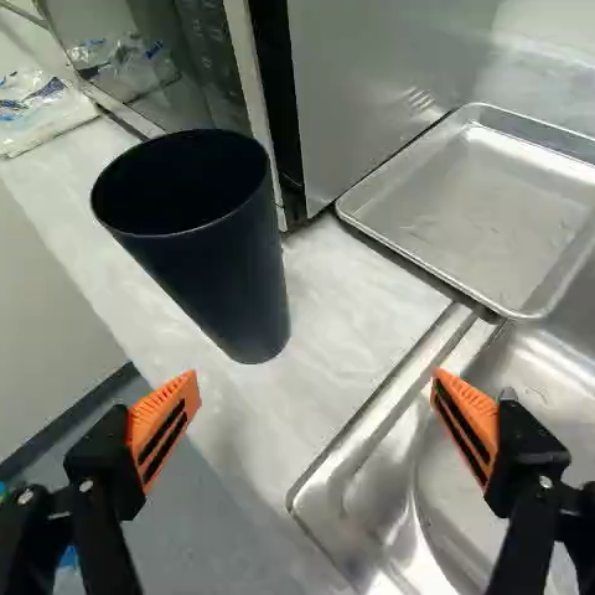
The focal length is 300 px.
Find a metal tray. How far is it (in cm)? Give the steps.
Position in the image: (501, 201)
Opposite edges: (412, 142), (592, 250)
Size in the image = √((592 - 412)² + (250 - 142)²) = 210 px
Physical size ≈ 24.2 cm
Depth = focal length × physical size / size in the image = 300 × 24.2 / 210 = 34.6 cm
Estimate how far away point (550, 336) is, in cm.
44.5
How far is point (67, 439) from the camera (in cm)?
113.0
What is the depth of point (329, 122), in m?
0.26
